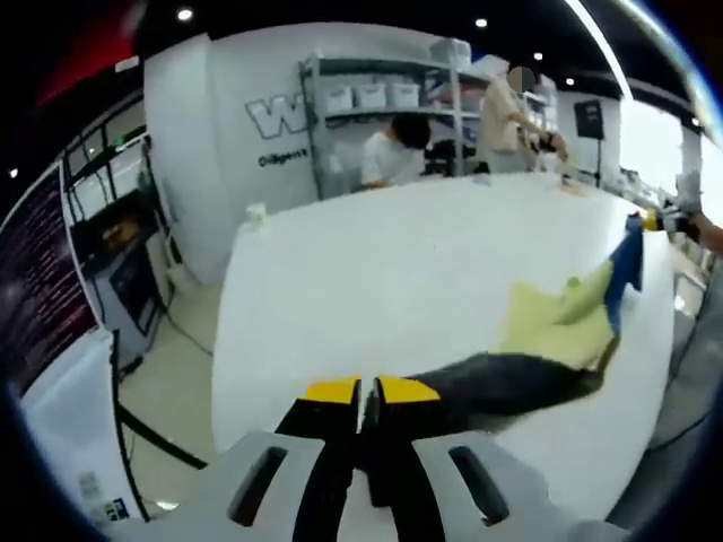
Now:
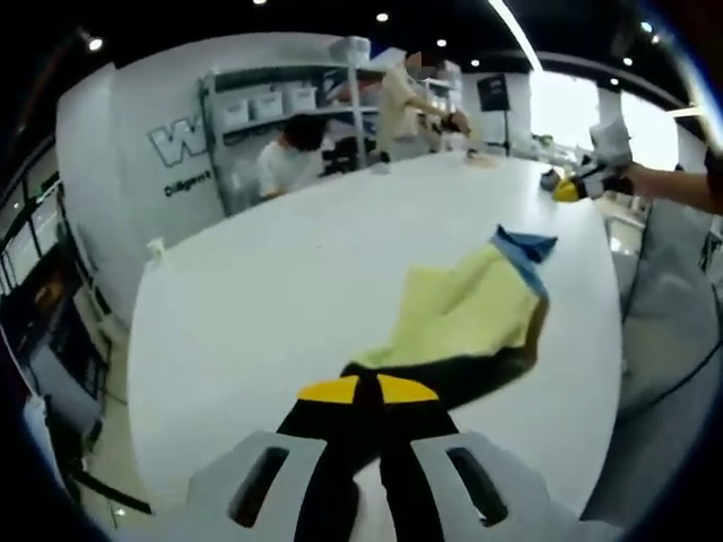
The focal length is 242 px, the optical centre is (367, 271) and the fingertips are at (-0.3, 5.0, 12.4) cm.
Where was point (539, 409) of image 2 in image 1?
[594, 427]
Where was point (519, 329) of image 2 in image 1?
[595, 356]
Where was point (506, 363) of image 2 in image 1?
[580, 382]
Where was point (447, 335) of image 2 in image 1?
[543, 351]
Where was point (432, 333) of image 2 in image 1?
[529, 347]
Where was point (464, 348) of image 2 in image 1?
[554, 364]
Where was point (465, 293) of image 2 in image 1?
[564, 316]
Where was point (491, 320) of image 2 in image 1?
[579, 342]
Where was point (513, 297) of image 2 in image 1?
[597, 327]
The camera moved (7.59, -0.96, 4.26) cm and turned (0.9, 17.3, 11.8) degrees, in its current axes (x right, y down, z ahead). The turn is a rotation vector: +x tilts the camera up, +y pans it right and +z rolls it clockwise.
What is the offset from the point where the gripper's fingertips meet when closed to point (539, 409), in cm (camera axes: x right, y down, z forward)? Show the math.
In image 1: (594, 427)
Lens distortion: too large to triangulate
Estimated depth ≈ 17.2 cm
Right of the camera ≈ 17.9 cm
Down from the camera ≈ 14.3 cm
From the fingertips = (right, down, depth) - fingertips = (17.9, 14.3, 17.2) - (-0.3, 5.0, 12.4) = (18.2, 9.3, 4.8) cm
Would closing now pinch that exact spot? no
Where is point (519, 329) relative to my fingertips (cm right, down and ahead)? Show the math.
In image 1: (595, 356)
Lens distortion: too large to triangulate
Estimated depth ≈ 25.9 cm
Right of the camera ≈ 19.4 cm
Down from the camera ≈ 7.4 cm
From the fingertips = (right, down, depth) - fingertips = (19.4, 7.4, 25.9) - (-0.3, 5.0, 12.4) = (19.7, 2.4, 13.5) cm
Would closing now pinch that exact spot? no
